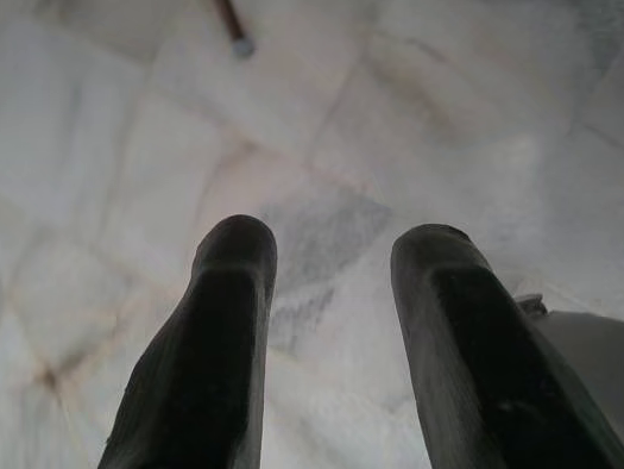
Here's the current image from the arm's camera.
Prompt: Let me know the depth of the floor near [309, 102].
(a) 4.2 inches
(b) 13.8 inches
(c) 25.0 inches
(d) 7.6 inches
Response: c

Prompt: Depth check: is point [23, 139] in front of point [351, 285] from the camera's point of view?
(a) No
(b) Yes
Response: a

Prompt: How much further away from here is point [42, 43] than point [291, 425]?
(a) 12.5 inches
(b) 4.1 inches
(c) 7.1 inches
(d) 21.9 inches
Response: b

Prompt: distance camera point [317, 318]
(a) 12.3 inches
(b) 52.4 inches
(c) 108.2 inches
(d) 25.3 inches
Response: d

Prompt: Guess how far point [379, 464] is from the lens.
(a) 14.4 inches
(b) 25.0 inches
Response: b

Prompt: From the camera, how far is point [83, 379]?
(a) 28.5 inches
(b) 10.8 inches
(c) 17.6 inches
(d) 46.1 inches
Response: a

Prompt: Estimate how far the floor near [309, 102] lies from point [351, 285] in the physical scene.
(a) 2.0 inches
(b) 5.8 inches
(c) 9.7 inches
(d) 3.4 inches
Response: c

